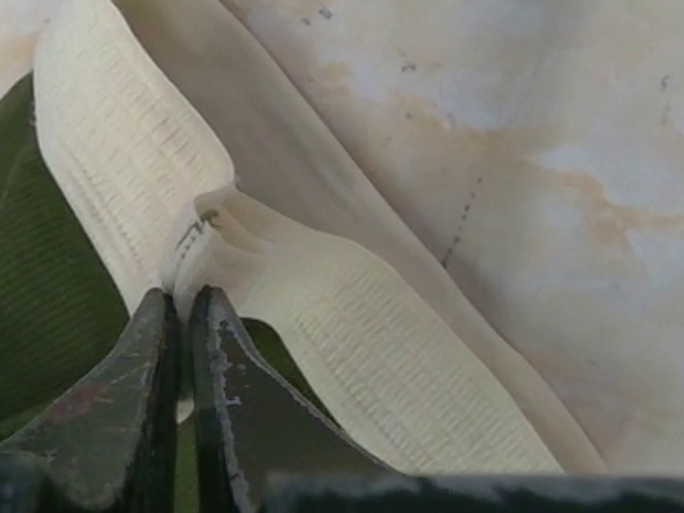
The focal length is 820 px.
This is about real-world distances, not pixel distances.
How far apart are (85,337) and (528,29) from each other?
12.9cm

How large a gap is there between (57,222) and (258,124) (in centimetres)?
6.1

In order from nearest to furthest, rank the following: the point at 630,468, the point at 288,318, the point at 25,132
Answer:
the point at 288,318 < the point at 630,468 < the point at 25,132

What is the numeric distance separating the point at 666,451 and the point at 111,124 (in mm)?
128

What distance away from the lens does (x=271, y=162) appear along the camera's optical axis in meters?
0.177

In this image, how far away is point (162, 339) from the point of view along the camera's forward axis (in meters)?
0.114

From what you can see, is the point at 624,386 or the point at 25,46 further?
the point at 25,46

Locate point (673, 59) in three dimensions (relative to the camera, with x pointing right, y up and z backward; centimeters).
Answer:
(6.0, 3.7, -15.9)

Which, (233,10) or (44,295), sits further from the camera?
(44,295)

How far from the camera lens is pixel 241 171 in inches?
6.84

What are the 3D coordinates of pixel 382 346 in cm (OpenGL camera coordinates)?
(0.7, -1.7, -16.2)

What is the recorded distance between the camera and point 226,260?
0.148m

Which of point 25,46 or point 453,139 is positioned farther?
point 25,46

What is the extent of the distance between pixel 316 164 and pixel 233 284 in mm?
41

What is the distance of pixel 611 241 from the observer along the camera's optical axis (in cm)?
17.0

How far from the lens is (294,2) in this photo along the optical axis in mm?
179

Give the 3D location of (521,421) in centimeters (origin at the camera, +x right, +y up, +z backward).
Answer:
(3.3, -3.1, -16.5)

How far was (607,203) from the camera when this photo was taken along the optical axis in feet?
0.552

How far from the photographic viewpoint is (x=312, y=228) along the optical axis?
17.5 cm

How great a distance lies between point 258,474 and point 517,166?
4.52 inches

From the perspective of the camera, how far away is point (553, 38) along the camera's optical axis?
164mm

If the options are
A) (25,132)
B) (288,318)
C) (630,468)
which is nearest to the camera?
(288,318)
